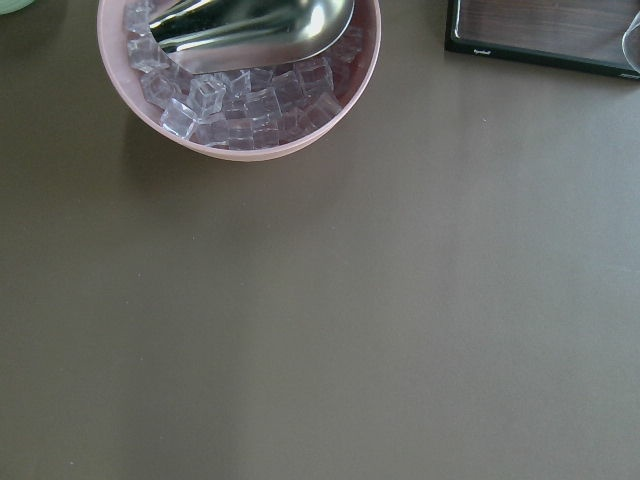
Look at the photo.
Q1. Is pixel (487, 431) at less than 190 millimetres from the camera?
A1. no

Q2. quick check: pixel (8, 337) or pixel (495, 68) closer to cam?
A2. pixel (8, 337)

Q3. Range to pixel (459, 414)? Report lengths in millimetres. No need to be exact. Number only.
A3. 395

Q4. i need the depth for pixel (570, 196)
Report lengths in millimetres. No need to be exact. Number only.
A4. 429

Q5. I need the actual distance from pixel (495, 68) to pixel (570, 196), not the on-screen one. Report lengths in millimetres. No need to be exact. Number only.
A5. 140

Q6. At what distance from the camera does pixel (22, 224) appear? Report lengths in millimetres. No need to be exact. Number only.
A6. 392

